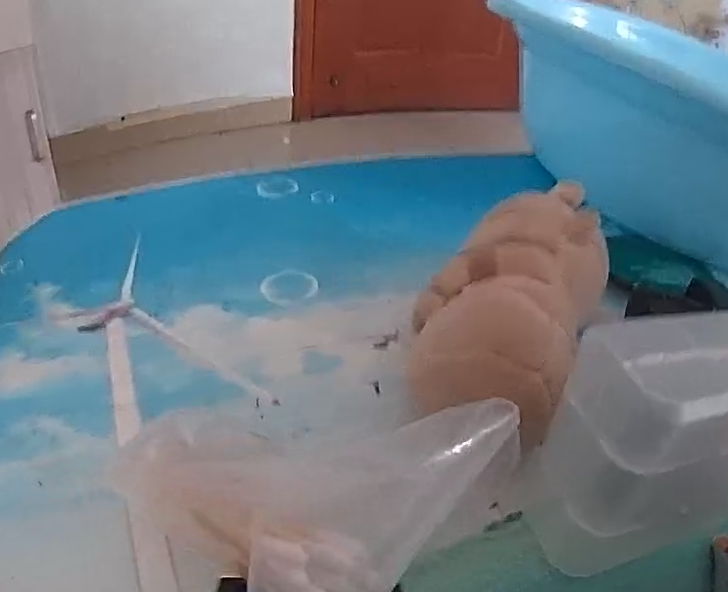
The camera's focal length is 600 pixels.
Looking through the camera, the spot at (598, 97) is about 9.7 inches away.
Looking through the camera, the spot at (616, 268) is about 9.4 inches away.
Looking through the camera, the spot at (425, 586) is about 5.1 inches away.
Looking through the camera, the spot at (704, 342) is about 4.7 inches away.
Looking through the camera, the spot at (405, 256) is about 9.5 inches away.
